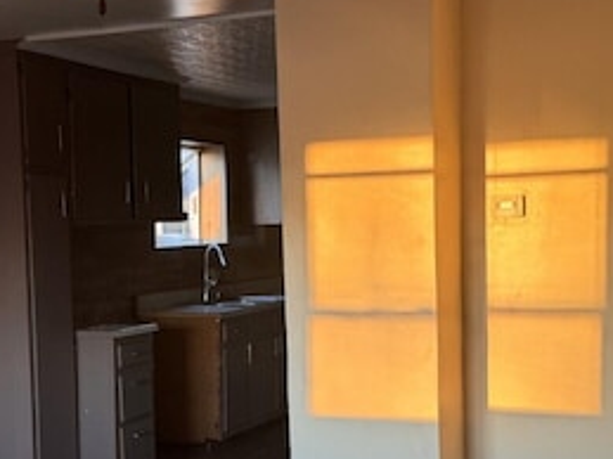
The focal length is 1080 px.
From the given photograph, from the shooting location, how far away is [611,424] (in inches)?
156

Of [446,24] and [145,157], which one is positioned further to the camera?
[145,157]

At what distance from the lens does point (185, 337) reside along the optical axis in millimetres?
6777

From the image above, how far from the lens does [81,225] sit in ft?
19.7

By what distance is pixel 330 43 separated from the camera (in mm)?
3938

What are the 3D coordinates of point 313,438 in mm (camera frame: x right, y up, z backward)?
(25, -787, -4013)

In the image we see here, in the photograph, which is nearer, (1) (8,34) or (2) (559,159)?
(2) (559,159)

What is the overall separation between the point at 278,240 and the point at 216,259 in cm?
103

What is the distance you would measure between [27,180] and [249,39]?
1.33 metres

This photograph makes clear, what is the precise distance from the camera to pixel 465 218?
4131mm

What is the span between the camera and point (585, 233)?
398 cm

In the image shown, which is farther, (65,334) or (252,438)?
(252,438)

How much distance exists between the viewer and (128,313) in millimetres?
6755

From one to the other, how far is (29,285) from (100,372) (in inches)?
27.0

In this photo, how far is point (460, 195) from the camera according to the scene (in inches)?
161

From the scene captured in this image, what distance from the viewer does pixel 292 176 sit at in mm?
4012

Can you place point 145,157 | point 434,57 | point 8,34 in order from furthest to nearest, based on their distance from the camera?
point 145,157, point 8,34, point 434,57

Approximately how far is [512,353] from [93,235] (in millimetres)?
3148

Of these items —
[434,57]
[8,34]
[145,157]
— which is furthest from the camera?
[145,157]

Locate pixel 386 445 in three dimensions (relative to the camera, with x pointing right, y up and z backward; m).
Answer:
(0.29, -0.79, -3.90)

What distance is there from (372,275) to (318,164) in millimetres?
455

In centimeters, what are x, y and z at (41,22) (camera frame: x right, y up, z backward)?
(-120, 93, -486)

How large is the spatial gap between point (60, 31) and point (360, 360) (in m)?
2.30
